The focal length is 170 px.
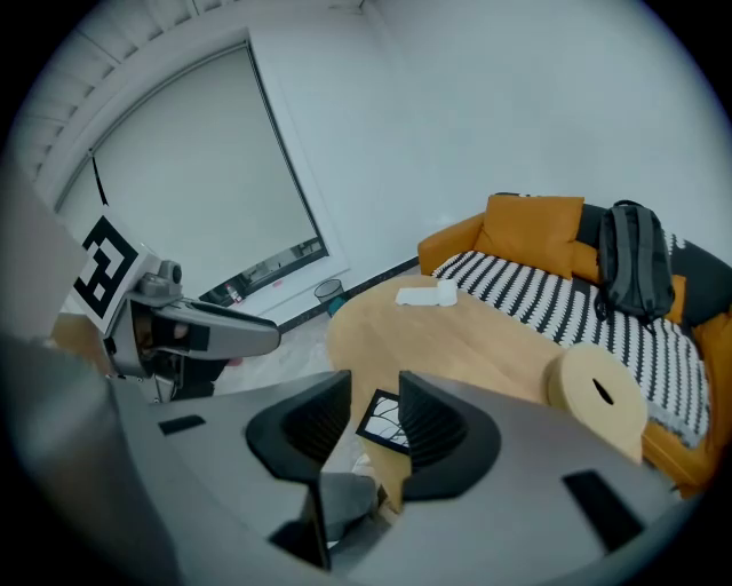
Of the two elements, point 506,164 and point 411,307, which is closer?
point 411,307

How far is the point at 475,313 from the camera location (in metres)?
0.466

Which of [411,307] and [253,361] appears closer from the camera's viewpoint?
[411,307]

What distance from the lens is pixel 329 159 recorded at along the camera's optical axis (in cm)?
105.0

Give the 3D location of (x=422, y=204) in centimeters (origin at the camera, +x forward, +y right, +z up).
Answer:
(142.1, 47.4, 77.7)

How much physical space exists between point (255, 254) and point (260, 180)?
0.582 meters

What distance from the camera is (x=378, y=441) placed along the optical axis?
10.85 inches

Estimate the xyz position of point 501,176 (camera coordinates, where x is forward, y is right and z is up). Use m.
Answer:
(0.764, 0.783, 0.677)

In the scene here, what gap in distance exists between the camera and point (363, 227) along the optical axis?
4.412 feet

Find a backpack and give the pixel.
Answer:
(628, 275)

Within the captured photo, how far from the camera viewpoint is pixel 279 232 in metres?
1.241

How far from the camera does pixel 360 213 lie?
1294mm

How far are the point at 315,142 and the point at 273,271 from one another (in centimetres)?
115.2

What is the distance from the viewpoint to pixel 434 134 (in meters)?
1.003

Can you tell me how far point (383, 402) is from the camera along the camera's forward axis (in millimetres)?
342

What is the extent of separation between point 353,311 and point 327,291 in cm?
69.9

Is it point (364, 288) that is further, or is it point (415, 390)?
point (364, 288)

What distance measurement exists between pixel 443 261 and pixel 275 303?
124.9 centimetres
